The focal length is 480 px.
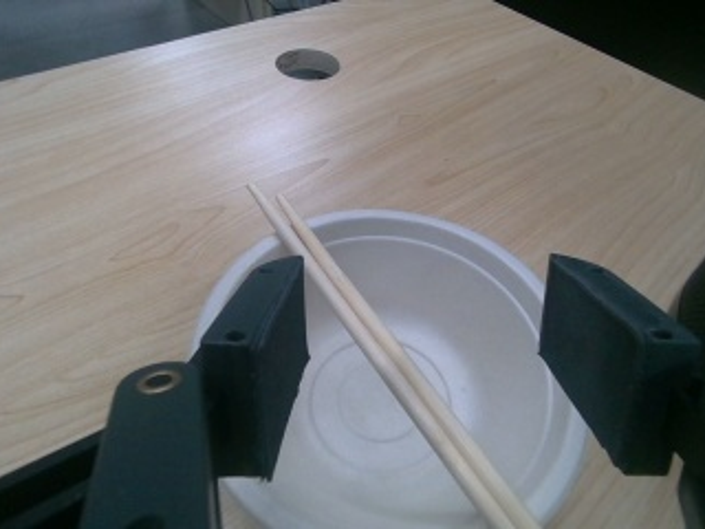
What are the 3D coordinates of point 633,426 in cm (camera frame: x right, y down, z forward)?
(4.4, 2.5, 7.2)

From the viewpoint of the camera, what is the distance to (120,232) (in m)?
0.247

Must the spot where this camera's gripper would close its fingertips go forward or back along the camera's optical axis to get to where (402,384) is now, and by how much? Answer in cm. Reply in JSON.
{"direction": "forward", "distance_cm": 2.4}

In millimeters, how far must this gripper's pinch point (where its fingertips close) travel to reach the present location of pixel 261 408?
50

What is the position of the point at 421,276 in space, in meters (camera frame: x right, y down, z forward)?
(0.030, 0.005, 0.204)

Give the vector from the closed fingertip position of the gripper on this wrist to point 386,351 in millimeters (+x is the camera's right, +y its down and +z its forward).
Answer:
(-5, 20, 36)

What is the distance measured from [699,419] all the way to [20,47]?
1.915 metres

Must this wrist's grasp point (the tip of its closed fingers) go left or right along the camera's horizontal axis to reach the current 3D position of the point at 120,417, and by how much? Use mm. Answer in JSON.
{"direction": "left", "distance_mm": 45}

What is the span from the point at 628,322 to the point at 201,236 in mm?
214

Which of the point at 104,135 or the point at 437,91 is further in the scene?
the point at 437,91

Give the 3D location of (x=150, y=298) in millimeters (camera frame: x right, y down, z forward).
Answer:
(-91, 15, 222)

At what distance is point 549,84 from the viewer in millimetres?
383

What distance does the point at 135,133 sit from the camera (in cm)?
30.0

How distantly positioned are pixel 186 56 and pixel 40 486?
366mm

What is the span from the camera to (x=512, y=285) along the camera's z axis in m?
0.185

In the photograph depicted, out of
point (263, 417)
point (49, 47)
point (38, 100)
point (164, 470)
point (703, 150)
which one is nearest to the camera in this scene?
point (164, 470)

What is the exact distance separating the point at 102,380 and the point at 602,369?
0.610 ft

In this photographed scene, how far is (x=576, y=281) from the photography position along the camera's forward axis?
0.088m

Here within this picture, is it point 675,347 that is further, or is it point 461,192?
point 461,192

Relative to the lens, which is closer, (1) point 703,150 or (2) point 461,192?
(2) point 461,192

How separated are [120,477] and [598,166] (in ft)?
1.105

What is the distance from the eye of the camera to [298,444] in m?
0.176

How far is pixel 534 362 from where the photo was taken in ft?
0.563

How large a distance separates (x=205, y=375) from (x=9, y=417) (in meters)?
0.158

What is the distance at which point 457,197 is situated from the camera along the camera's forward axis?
284 millimetres

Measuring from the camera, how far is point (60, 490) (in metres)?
0.065

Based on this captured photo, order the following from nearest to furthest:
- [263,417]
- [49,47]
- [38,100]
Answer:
[263,417], [38,100], [49,47]
